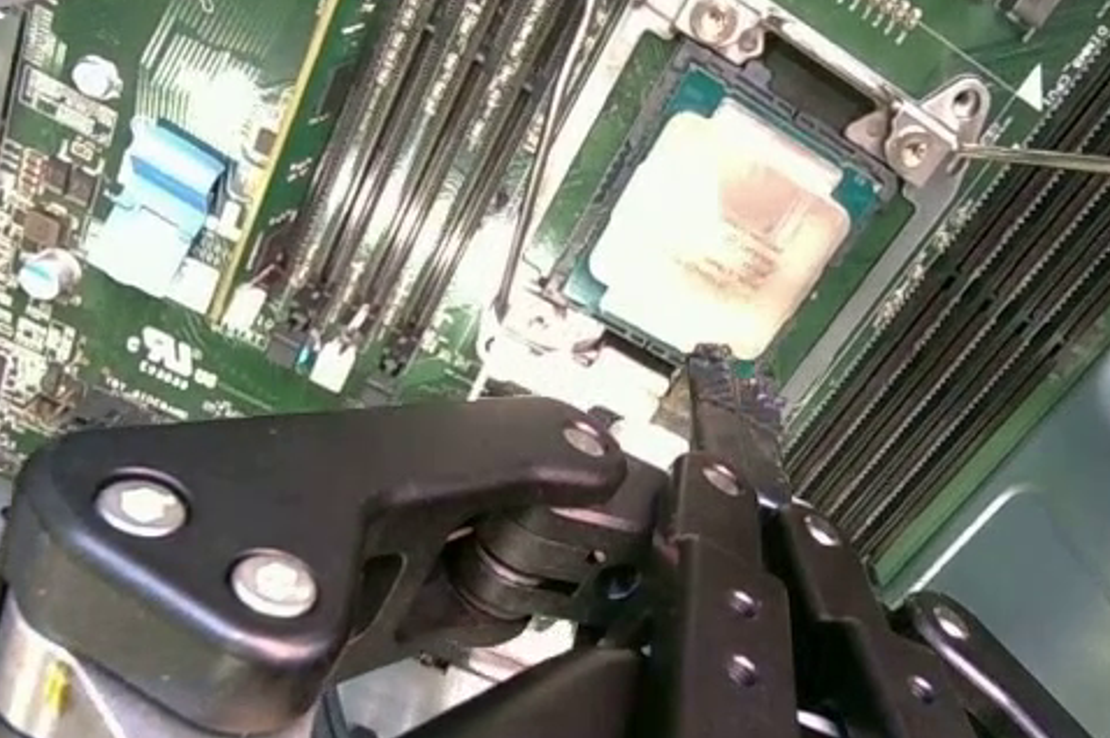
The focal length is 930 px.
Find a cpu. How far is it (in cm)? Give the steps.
Location: (725, 221)
Endpoints: (650, 338), (785, 138)
Apparent span = sqrt((785 - 650)^2 + (338 - 138)^2) = 241 px
Physical span ≈ 4.8 cm
Distance from the camera = focal length * physical span / apparent span = 930 * 4.8 / 241 = 18.5 cm
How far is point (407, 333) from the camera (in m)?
0.203
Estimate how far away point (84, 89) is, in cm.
17.8
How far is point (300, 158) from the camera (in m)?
0.167
